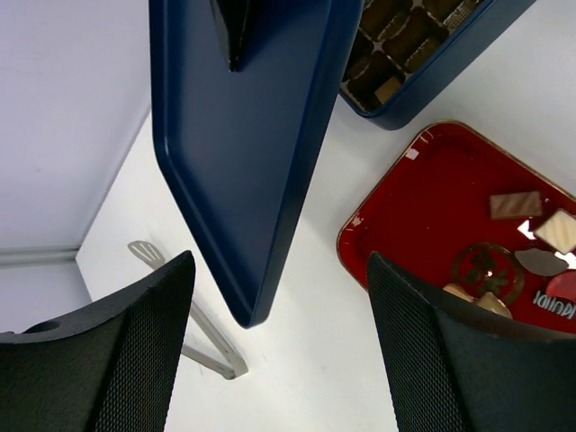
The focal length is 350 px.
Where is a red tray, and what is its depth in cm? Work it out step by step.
Position in the image: (425, 216)
Opposite edges: (457, 282), (489, 141)
Apparent size = √((489 − 457)² + (282 − 141)²) = 145 px
True size ≈ 12.1 cm
Depth = focal length × true size / apparent size = 350 × 12.1 / 145 = 29.2 cm
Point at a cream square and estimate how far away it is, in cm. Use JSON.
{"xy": [556, 231], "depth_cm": 25.3}
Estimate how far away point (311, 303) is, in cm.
39.4
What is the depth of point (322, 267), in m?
0.387
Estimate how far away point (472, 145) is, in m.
0.295
